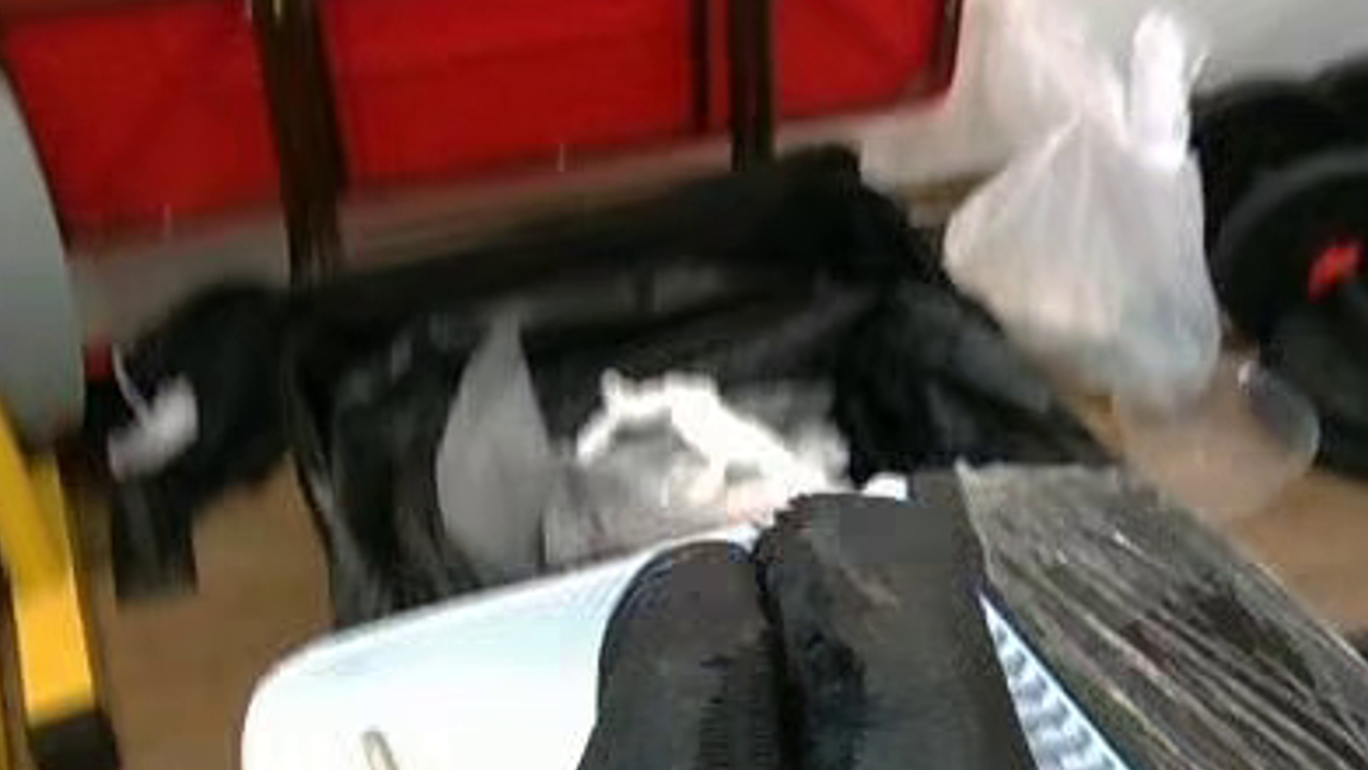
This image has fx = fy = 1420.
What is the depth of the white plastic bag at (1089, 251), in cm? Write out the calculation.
True size ~ 29.0 cm
Opposite edges: (1067, 375), (1124, 65)
Apparent size = sqrt((1124 - 1067)**2 + (375 - 65)**2) = 315 px
Depth = focal length * true size / apparent size = 1420 * 29.0 / 315 = 130.7 cm
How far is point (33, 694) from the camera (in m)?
1.003
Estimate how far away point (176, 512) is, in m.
1.196
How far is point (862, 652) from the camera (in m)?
0.077
